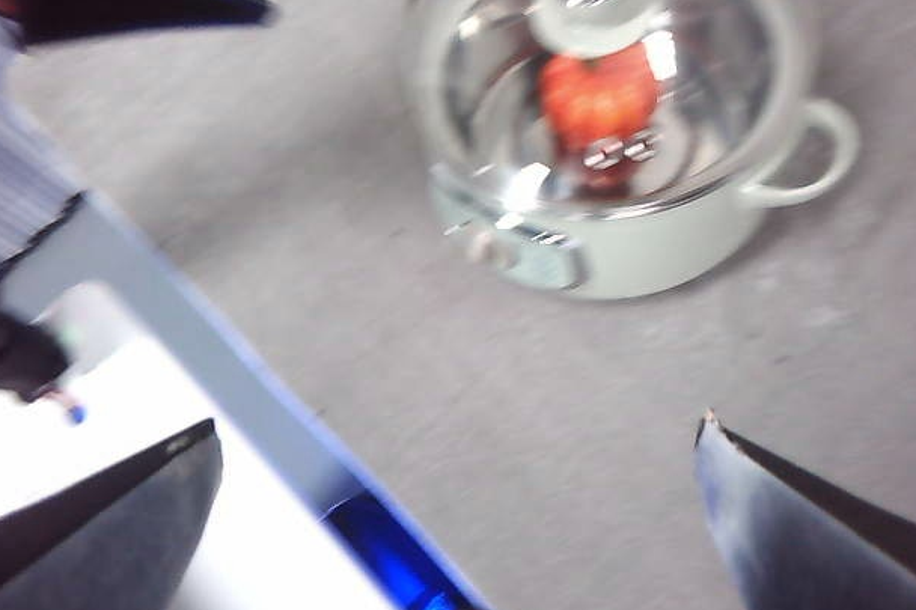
Q: Identify whether the pumpkin near (597, 103) is left or right of the gripper in the image.
A: right
Q: How far to go forward till I'm level with the pumpkin near (597, 103)? In inches, please. Just the number.
A: 13.5
Q: how far is the pumpkin near (597, 103) off the gripper line vertically in the hand cam
In inches, please. Just the number. Use signs: + is down.
A: -1.4
